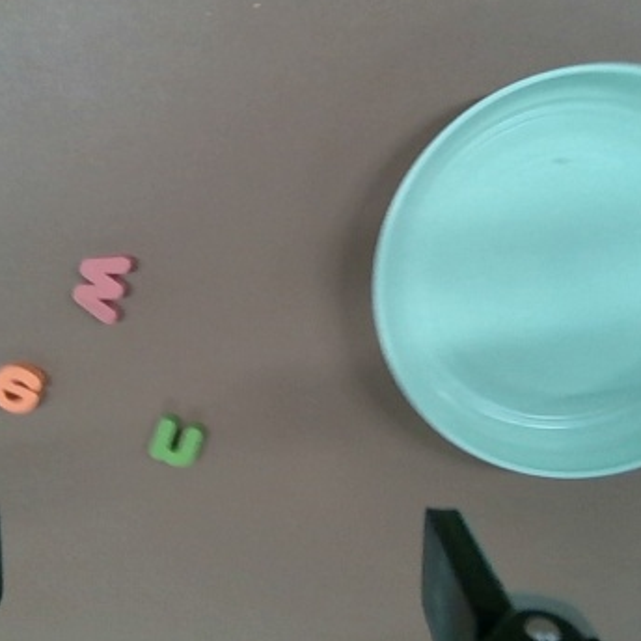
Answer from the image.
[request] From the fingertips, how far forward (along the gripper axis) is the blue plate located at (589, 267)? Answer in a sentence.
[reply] In the gripper's forward direction, the gap from the tips to the blue plate located at (589, 267) measures 19.4 cm.
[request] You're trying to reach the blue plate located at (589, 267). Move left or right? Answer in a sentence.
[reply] The lateral correction needed for the blue plate located at (589, 267) is to the right.
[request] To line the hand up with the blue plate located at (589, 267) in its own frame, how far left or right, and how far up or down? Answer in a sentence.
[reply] It's 17.3 cm to the right and 3.5 cm up in the gripper's frame.
